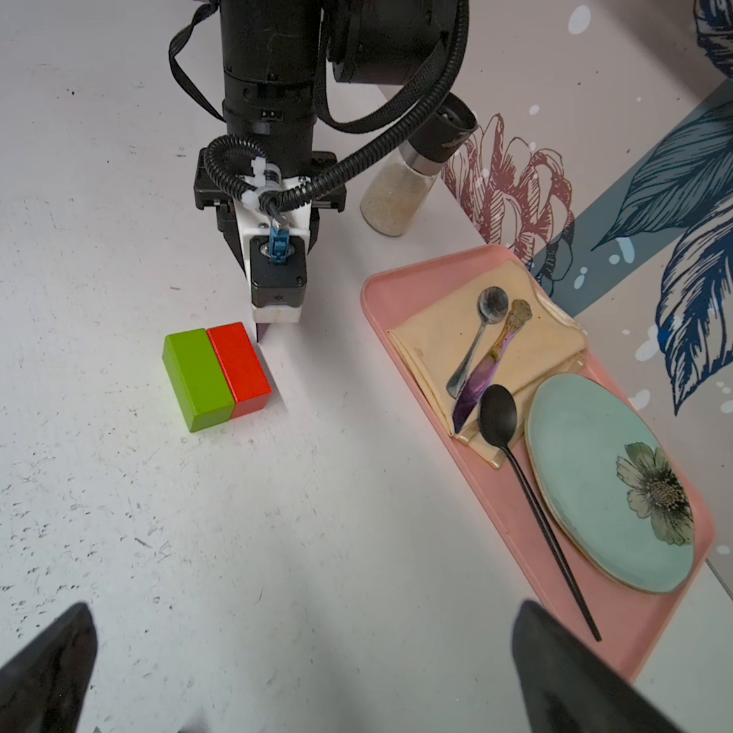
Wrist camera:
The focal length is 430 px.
The distance between the lens and the pink tray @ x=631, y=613 is 0.371 meters.
To center on the black spoon, the arm must translate right.
The teal plate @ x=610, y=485 lies ahead of the gripper tips, along the gripper axis, by 0.276 meters.
The gripper's remaining advance to be level with the black spoon is 0.286 meters.
